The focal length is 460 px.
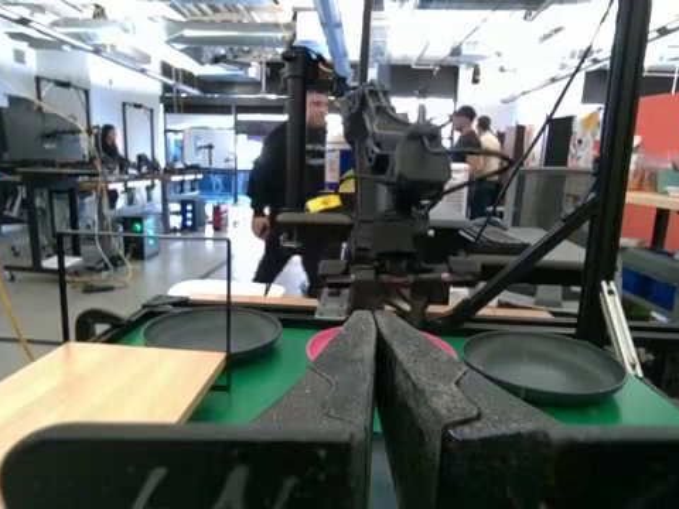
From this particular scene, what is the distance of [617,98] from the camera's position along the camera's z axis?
0.66 m

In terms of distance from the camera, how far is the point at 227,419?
48.2 cm

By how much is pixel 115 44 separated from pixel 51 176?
1868mm

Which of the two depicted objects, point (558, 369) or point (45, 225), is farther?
point (45, 225)

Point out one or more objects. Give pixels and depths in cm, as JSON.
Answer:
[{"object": "table", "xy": [88, 403], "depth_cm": 41.1}]

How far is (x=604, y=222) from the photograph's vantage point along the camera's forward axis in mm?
703

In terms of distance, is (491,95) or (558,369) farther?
(491,95)

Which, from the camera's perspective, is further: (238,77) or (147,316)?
(238,77)

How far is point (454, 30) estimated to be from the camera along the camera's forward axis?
4575 millimetres

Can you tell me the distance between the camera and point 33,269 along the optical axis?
3740 millimetres

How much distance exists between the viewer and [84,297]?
335.0 centimetres

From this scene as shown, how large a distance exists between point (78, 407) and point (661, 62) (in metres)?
5.65

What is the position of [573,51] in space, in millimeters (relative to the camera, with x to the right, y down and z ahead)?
(2334, -2027, 4591)

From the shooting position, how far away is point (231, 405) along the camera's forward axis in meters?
0.51

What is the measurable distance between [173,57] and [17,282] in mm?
2710

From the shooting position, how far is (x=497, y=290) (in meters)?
0.74

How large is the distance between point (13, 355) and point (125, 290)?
110.7cm

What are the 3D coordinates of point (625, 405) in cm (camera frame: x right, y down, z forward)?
(33.4, 17.6, 53.3)
